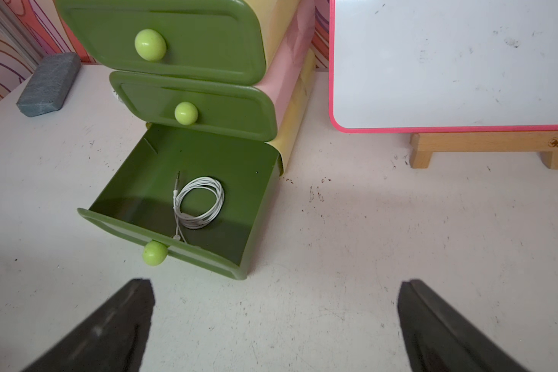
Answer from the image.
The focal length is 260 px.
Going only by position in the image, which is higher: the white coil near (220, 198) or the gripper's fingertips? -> the white coil near (220, 198)
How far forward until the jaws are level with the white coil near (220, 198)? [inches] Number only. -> 8.1
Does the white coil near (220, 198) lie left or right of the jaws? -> left
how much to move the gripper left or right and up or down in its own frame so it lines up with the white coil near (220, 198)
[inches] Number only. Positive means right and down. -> [-3.1, 4.5]
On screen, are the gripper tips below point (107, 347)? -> no
